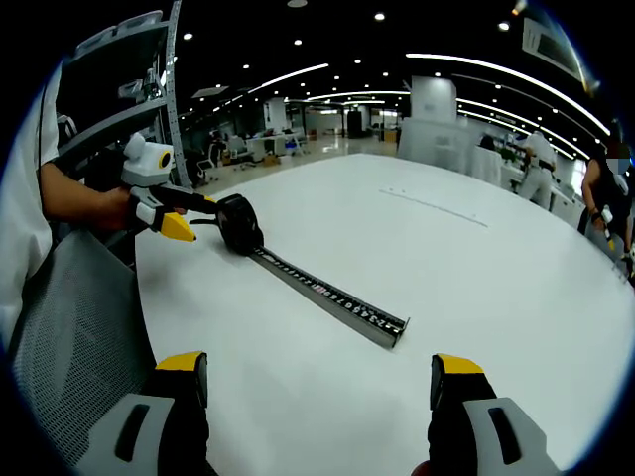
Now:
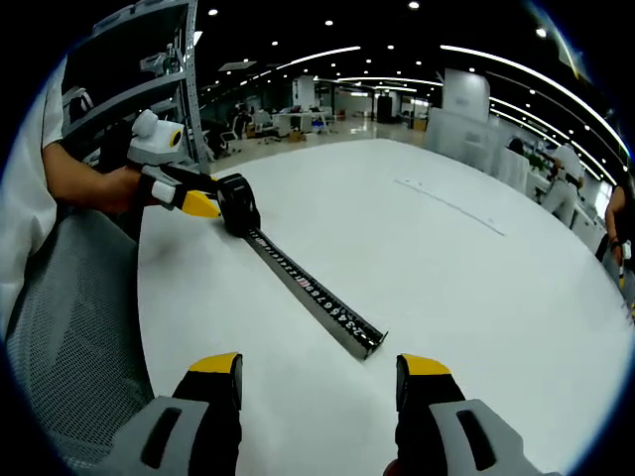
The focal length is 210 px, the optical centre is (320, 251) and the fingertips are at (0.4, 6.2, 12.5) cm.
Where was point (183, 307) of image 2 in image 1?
[196, 326]
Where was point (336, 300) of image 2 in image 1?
[356, 300]
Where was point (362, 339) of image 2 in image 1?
[387, 329]
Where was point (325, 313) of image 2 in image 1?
[348, 313]
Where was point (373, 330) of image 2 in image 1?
[395, 320]
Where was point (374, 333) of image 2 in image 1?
[397, 322]
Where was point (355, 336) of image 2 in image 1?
[380, 328]
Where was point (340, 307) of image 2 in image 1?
[360, 306]
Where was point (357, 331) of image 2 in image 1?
[381, 323]
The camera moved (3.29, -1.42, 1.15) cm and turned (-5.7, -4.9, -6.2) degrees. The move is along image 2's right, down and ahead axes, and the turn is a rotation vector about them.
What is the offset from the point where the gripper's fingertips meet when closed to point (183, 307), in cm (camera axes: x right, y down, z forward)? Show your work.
In image 1: (196, 326)
Lens distortion: too large to triangulate
Estimated depth ≈ 19.9 cm
Right of the camera ≈ -15.9 cm
Down from the camera ≈ 6.6 cm
From the fingertips = (right, down, depth) − fingertips = (-15.9, 6.6, 19.9) − (0.4, 6.2, 12.5) = (-16.3, 0.4, 7.4) cm
Between the fingers? no
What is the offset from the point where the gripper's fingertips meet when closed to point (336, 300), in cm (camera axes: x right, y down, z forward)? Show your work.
In image 1: (356, 300)
Lens distortion: small
Without the rotation = (356, 300) rotated by (5.7, 4.9, 6.2) degrees = (369, 284)
Disparity in x = 369 − 336 = 33 px
Pixels from centre = 369 − 320 = 49 px
Depth = (focal length × move right − pixels from centre × move ahead) / disparity = (210 × 3.29 − 49 × 1.15) / 33 = (690.9 − 56.35) / 33 = 634.55 / 33 = 19.2 cm
Right of the camera ≈ 1.5 cm
Down from the camera ≈ 4.7 cm
From the fingertips = (right, down, depth) − fingertips = (1.5, 4.7, 19.2) − (0.4, 6.2, 12.5) = (1.1, -1.5, 6.7) cm
Between the fingers? no
